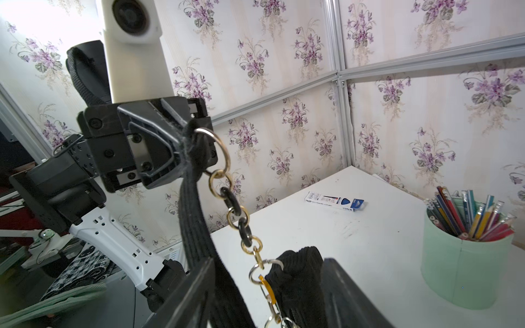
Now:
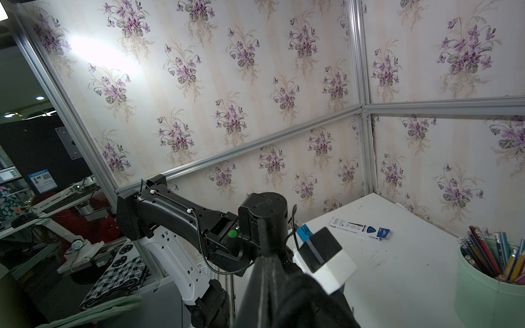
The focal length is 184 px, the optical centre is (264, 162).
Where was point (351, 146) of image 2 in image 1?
[328, 117]
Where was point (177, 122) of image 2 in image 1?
hidden
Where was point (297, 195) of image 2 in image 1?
[273, 172]
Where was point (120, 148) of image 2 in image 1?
[64, 125]
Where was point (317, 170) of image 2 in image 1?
[293, 145]
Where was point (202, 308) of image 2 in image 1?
[156, 290]
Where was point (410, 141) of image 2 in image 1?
[385, 107]
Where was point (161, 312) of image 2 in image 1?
[126, 299]
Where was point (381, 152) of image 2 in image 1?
[358, 122]
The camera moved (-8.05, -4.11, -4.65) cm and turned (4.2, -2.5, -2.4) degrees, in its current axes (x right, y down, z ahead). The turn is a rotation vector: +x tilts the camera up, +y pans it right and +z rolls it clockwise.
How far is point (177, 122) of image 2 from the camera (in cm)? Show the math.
Match in image 1: hidden, so can't triangulate
Depth ≈ 65.9 cm
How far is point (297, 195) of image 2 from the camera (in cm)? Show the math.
Match in image 1: (273, 172)
Lens distortion: small
Without the rotation = (273, 172) rotated by (-4.2, 2.5, 2.4) degrees = (280, 186)
Disparity in x = 280 - 297 = -17 px
Pixels from centre = 280 - 264 = 16 px
Depth = (focal length × move right - pixels from centre × move ahead) / disparity = (184 × (-8.05) - 16 × (-4.65)) / (-17) = (-1481.2 - (-74.4)) / (-17) = -1406.8 / (-17) = 82.8 cm
